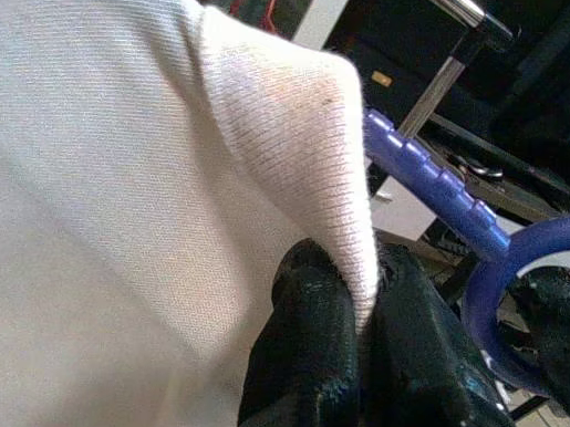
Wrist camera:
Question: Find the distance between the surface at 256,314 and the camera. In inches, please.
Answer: 4.2 inches.

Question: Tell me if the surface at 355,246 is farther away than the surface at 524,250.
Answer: Nope.

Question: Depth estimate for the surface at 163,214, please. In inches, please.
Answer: 4.1 inches.

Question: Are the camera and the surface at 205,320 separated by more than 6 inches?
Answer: Nope.

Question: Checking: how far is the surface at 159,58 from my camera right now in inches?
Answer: 3.3 inches.

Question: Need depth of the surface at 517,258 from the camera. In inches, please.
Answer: 3.6 inches.

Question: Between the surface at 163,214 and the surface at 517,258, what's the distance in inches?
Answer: 3.0 inches.

